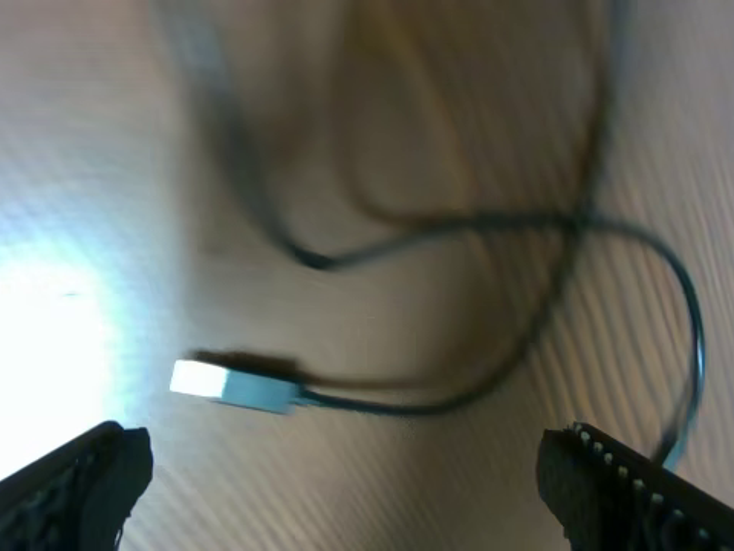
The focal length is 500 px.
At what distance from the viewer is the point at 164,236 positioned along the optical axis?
6.23 inches

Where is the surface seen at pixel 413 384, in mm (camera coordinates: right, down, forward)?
(19, 45, 203)

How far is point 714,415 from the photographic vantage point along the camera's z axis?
273mm

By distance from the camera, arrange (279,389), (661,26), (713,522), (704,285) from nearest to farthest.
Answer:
(713,522) < (279,389) < (661,26) < (704,285)

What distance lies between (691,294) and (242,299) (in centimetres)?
21.4

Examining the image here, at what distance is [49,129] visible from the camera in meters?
0.141

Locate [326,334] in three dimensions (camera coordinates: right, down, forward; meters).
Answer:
(-0.015, 0.022, 0.185)

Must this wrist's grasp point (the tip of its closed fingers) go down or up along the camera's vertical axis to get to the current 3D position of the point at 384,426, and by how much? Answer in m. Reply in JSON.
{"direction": "down", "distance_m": 0.028}

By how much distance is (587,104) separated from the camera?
0.200 metres

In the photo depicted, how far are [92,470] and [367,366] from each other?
4.80 inches

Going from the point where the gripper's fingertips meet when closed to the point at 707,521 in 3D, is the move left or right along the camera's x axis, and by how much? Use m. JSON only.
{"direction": "right", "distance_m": 0.047}

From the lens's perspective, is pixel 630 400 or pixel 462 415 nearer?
pixel 462 415

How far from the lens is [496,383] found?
0.713 feet

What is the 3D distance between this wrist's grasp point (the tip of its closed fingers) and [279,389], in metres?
0.091

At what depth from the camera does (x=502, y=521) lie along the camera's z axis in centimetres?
23.9

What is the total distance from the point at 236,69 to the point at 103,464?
0.120m

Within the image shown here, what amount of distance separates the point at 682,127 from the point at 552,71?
7.3 centimetres

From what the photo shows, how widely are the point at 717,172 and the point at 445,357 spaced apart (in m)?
0.154

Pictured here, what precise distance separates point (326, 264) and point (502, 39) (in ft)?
0.339

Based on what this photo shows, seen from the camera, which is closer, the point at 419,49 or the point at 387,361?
the point at 419,49

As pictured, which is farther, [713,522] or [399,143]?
[399,143]

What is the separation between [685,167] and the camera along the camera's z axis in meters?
0.225

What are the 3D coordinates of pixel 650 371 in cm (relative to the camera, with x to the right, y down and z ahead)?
(13.9, 4.7, 24.8)

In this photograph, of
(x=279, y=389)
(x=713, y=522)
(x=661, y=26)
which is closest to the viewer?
(x=713, y=522)

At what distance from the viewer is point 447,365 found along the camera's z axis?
0.677 feet

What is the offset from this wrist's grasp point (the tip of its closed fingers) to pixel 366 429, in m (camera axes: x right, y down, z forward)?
(0.004, 0.028, 0.106)

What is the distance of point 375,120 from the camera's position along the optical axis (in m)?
0.172
